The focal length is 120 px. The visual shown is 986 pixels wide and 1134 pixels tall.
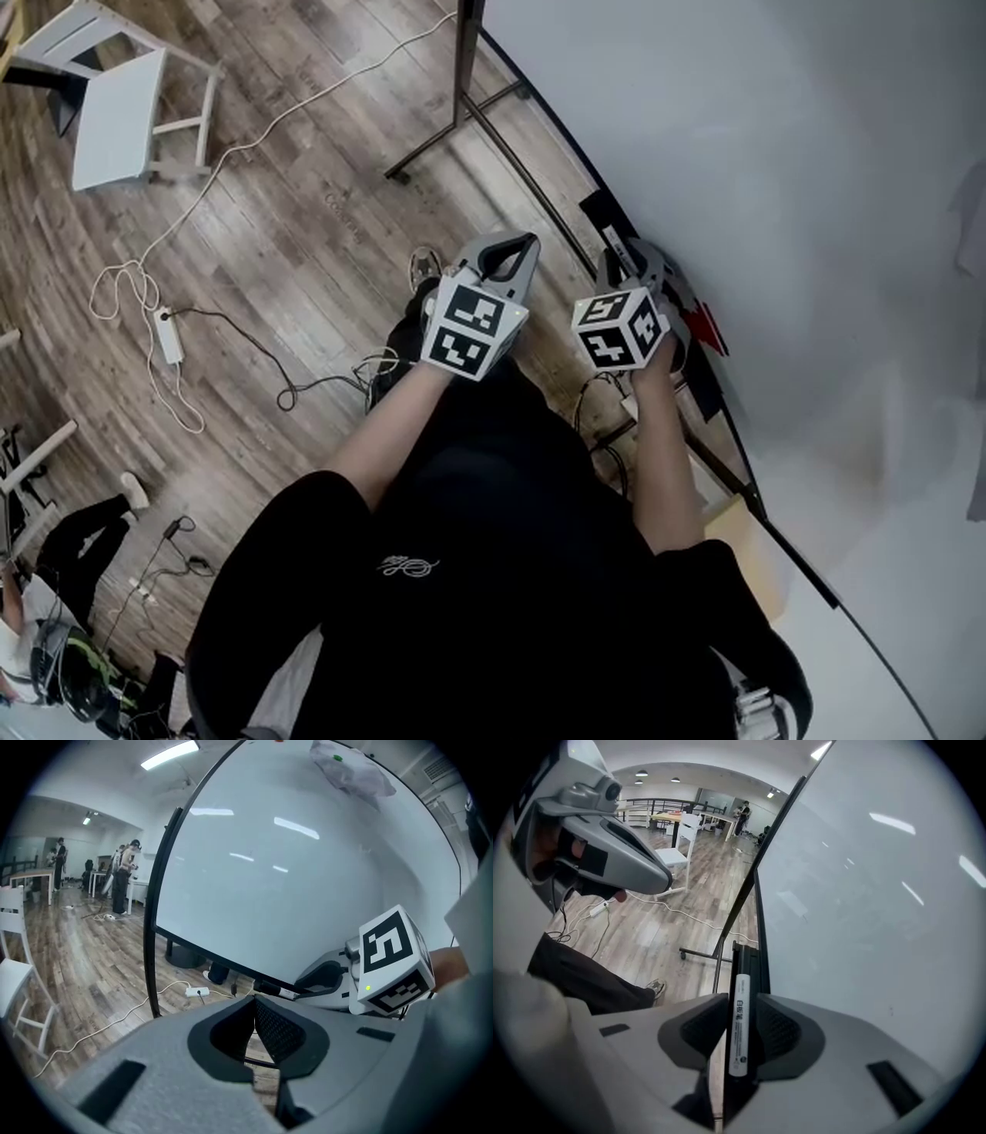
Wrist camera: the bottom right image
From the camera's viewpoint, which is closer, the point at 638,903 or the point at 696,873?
the point at 638,903

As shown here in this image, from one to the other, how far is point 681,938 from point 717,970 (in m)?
0.630

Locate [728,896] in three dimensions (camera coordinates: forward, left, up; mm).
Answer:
(1641, 202, 603)

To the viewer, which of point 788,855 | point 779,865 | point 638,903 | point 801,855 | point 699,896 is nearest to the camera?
point 801,855

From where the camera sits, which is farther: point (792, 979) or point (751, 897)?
point (751, 897)

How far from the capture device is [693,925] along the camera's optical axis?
3.718ft

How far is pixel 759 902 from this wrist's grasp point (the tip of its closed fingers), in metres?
0.190

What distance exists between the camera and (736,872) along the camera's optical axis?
7.041 feet

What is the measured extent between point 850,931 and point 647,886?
166mm

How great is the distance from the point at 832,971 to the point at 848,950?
1.9cm

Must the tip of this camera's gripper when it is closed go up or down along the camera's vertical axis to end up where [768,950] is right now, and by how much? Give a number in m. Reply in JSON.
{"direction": "up", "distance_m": 0.033}

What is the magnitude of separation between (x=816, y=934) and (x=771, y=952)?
7.4 cm

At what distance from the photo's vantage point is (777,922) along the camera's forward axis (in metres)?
0.162

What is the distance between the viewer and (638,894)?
1045mm

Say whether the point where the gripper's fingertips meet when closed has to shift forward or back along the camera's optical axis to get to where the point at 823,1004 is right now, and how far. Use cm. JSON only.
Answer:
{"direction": "back", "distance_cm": 3.9}

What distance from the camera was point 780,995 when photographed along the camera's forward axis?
0.373 ft

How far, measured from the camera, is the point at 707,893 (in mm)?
1493

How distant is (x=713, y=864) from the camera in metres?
2.019

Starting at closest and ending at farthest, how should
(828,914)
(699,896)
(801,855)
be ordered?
(828,914), (801,855), (699,896)

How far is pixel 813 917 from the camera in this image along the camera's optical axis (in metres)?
0.101

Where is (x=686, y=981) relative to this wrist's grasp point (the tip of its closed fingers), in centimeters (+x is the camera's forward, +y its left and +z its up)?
(72.9, 43.8, -29.9)

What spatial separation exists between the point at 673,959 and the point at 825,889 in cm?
105.8

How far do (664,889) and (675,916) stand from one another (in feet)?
3.951

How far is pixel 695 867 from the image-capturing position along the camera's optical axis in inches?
68.37

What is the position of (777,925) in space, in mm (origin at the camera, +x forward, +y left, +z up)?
(159, -49, 16)

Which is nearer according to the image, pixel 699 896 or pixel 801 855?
pixel 801 855

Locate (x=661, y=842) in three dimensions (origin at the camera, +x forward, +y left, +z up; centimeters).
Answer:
(192.5, 190.6, 222.4)
